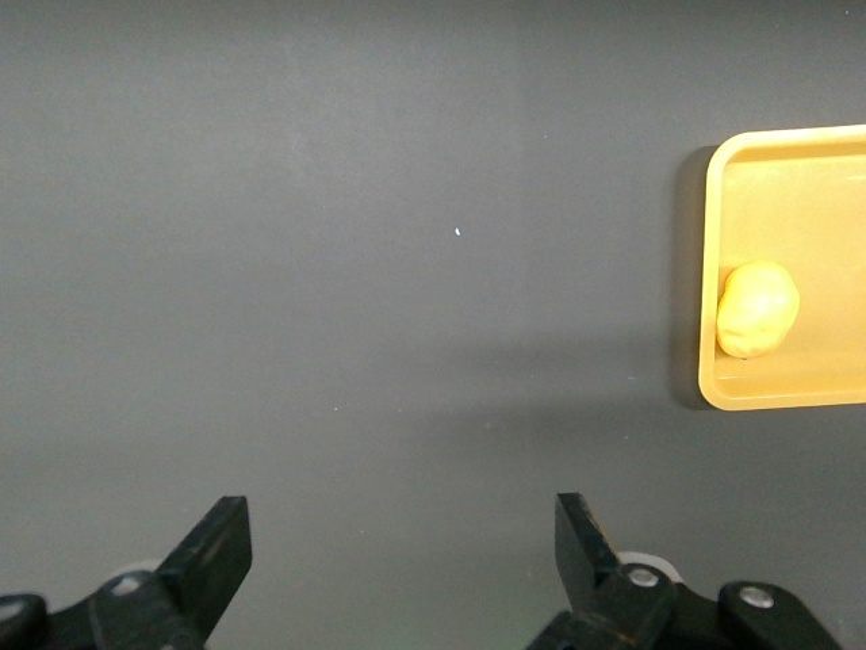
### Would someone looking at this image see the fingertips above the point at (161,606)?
yes

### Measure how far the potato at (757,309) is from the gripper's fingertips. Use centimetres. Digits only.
43.7

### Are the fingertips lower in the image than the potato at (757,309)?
yes

